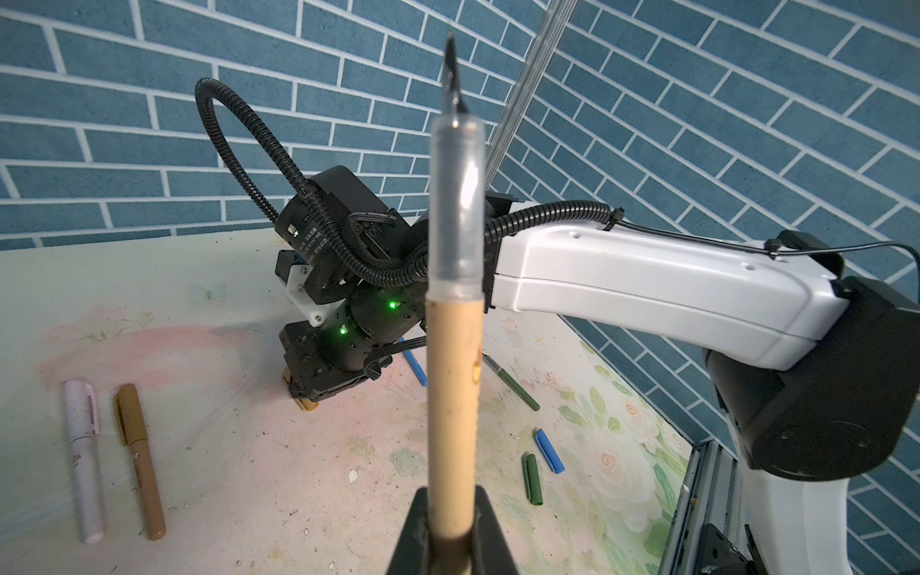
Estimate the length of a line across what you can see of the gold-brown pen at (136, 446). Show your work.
Physical size ≈ 13.8 cm
Opposite edges: (122, 386), (158, 539)
Apparent size = √((158 - 122)² + (539 - 386)²) = 157 px
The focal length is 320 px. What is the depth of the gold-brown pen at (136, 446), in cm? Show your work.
Distance = focal length · physical size / apparent size = 320 · 13.8 / 157 = 28.1 cm
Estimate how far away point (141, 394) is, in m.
0.316
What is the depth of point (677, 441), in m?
0.597
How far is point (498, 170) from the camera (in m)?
0.814
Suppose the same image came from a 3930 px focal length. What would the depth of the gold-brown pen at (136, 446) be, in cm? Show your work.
Distance = focal length · physical size / apparent size = 3930 · 13.8 / 157 = 345.4 cm
